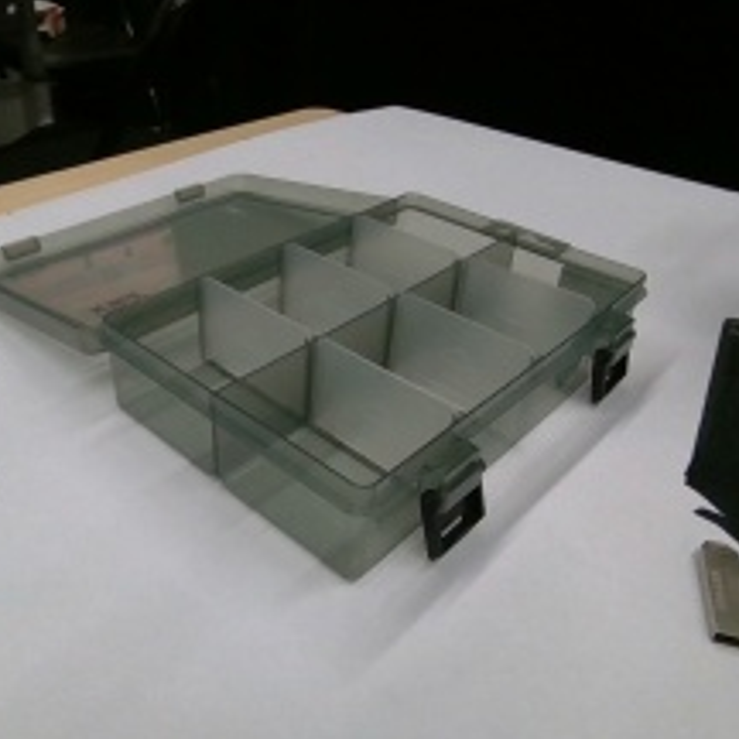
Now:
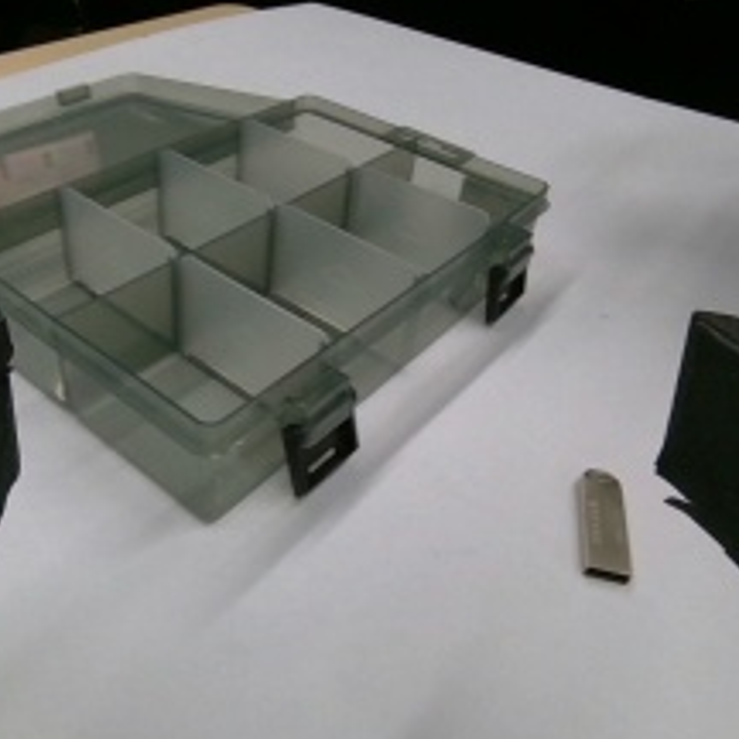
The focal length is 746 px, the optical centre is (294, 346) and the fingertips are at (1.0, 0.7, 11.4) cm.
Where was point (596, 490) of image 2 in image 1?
[717, 561]
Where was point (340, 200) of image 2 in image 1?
[448, 288]
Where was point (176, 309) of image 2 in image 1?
[309, 387]
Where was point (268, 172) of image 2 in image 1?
[380, 263]
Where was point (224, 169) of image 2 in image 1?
[338, 259]
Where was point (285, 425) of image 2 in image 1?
[424, 491]
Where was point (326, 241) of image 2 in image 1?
[444, 325]
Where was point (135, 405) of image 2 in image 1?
[284, 466]
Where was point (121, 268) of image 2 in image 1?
[253, 349]
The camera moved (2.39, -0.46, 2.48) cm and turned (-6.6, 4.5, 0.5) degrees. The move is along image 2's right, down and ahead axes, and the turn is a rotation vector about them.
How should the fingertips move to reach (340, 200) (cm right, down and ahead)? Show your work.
Same point in image 1: (448, 288)
Lens distortion: small
Corrected for the turn = (448, 288) rotated by (6.6, -4.5, -0.5) degrees = (389, 201)
Parallax in x = 389 - 340 = 49 px
Pixels from centre = 389 - 294 = 95 px
Depth = (focal length × move right - pixels from centre × move ahead) / parallax = (746 × 2.39 - 95 × 2.48) / 49 = (1782.94 - 235.6) / 49 = 1547.34 / 49 = 31.6 cm
Right of the camera = (x - centre x) × depth / focal length = (340 - 294) × 31.6 / 746 = 1.9 cm
Down from the camera = (y - centre y) × depth / focal length = (200 - 346) × 31.6 / 746 = -6.2 cm
From the fingertips = (right, down, depth) - fingertips = (1.9, -6.2, 31.6) - (1.0, 0.7, 11.4) = (0.9, -6.9, 20.2) cm
Would closing now pinch that exact spot? no
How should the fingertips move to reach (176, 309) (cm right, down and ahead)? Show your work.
Same point in image 1: (309, 387)
Lens distortion: small
Corrected for the turn = (309, 387) rotated by (6.6, -4.5, -0.5) degrees = (250, 301)
Parallax in x = 250 - 176 = 74 px
Pixels from centre = 250 - 294 = -44 px
Depth = (focal length × move right - pixels from centre × move ahead) / parallax = (746 × 2.39 - (-44) × 2.48) / 74 = (1782.94 - (-109.12)) / 74 = 1892.06 / 74 = 25.6 cm
Right of the camera = (x - centre x) × depth / focal length = (176 - 294) × 25.6 / 746 = -4.0 cm
Down from the camera = (y - centre y) × depth / focal length = (309 - 346) × 25.6 / 746 = -1.3 cm
From the fingertips = (right, down, depth) - fingertips = (-4.0, -1.3, 25.6) - (1.0, 0.7, 11.4) = (-5.0, -2.0, 14.2) cm
Would closing now pinch that exact spot? no
